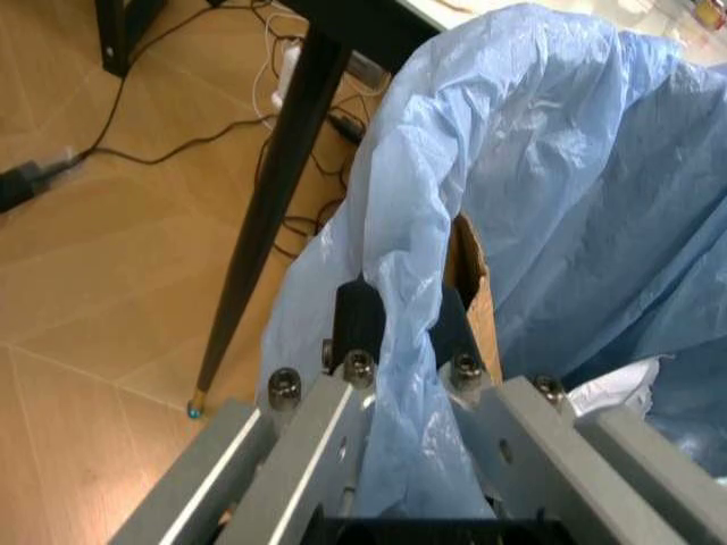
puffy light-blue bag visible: Yes.
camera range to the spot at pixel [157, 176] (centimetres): 100
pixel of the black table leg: [273, 206]
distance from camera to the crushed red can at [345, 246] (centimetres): No crushed red can in this image.
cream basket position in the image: Not in view.
